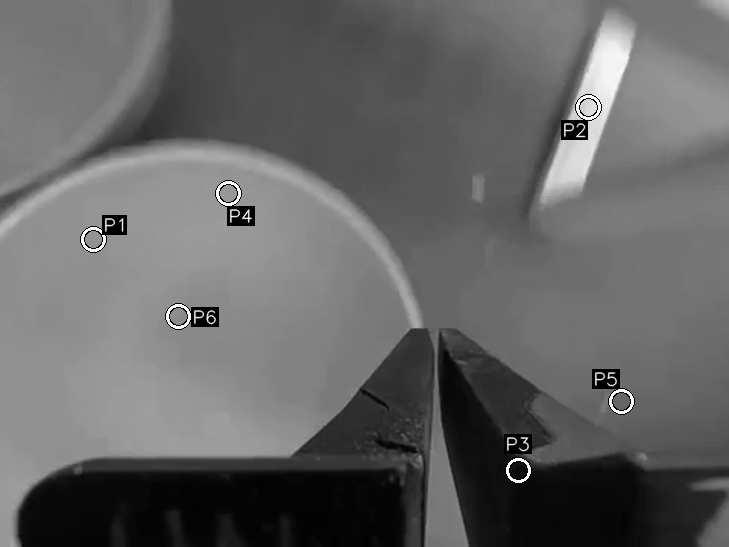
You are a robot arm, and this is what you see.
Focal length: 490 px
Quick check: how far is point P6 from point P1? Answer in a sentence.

distance from point P6 to point P1 is roughly 5.5 centimeters

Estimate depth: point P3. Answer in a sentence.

Point P3 lies at roughly 6.0 centimeters from the camera.

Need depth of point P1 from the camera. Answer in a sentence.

From where the picture was taken, point P1 is about 19.0 centimeters away.

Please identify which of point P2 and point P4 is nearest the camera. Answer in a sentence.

Of the two, point P2 and point P4, the one nearest the camera is point P4.

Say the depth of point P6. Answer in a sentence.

The range from the camera to point P6 is 23.2 centimeters.

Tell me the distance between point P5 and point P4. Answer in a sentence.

Between point P5 and point P4, the distance is 22.2 centimeters.

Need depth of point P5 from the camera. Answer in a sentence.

From the viewpoint of this photo, point P5 is 25.5 centimeters away.

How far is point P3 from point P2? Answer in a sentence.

The segment joining point P3 and point P2 has a length of 23.6 centimeters.

